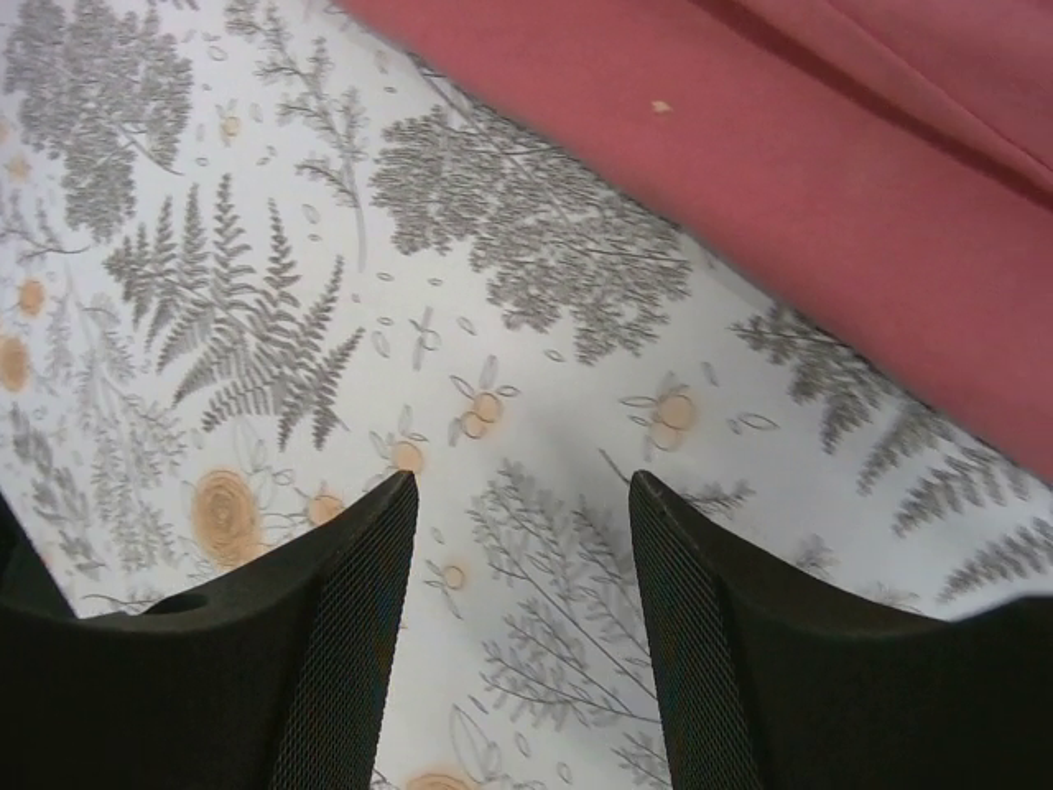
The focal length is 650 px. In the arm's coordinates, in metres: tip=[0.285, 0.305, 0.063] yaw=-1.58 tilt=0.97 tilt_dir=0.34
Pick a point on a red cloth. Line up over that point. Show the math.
Red cloth: at (886, 204)
Where the gripper would land: (595, 468)
Error right in the image ≈ 0.075 m
Error up in the image ≈ 0.066 m
Image right, in the arm's axes = (cos(yaw), sin(yaw)) = (cos(-1.58), sin(-1.58)) = (-0.009, -1.000)
Image up, in the arm's axes = (-sin(yaw), cos(yaw)) = (1.000, -0.009)
Move = error right × image right + error up × image up = 0.075 × (-0.009, -1.000) + 0.066 × (1.000, -0.009) = (0.065, -0.076) m
Goal = tip + move = (0.285, 0.305) + (0.065, -0.076) = (0.350, 0.229) m
Distance to move = √(0.065² + (-0.076)²) = 0.100 m
Already lined up (within 0.02 m)? 0.100 ≥ 0.02, so no
